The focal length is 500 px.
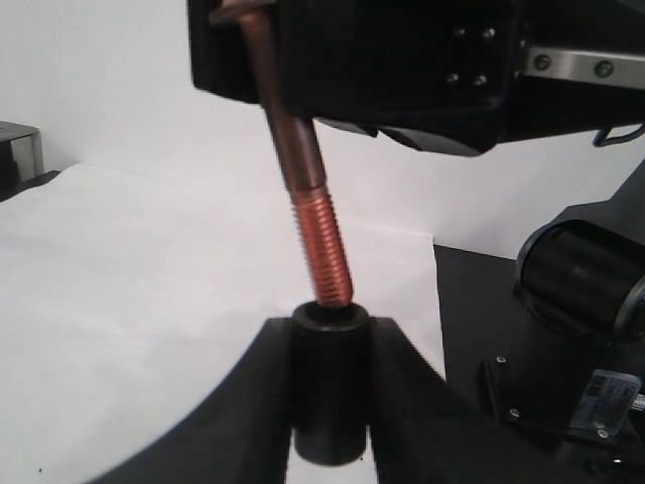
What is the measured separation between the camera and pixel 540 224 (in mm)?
714

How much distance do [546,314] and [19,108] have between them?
0.83m

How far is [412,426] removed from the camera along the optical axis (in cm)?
7.3

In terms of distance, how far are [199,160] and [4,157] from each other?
0.30 meters

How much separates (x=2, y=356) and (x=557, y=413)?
0.46 meters

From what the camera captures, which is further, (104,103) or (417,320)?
(104,103)

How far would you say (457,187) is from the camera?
71.7 cm

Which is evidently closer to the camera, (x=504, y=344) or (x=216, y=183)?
(x=504, y=344)

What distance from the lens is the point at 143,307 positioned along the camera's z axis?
0.50 m

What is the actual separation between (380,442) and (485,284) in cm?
58.8

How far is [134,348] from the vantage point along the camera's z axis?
44.2cm

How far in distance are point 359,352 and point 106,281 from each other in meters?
0.49

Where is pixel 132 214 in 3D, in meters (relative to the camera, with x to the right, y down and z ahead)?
(-0.266, -0.009, 0.698)

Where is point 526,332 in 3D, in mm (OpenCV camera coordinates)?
(171, 94, 422)

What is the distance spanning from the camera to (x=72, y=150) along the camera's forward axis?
82.5 centimetres

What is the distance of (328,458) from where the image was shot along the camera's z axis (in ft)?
0.35

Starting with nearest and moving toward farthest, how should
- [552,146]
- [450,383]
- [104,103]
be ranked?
[450,383] < [552,146] < [104,103]

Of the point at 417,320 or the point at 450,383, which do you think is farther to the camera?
the point at 417,320

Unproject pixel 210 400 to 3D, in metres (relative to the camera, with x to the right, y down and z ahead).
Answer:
(-0.018, 0.029, 0.081)

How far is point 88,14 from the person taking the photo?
728 millimetres

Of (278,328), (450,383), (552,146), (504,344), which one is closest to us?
(278,328)

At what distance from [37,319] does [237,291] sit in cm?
18.9

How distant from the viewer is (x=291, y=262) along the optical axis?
624 mm
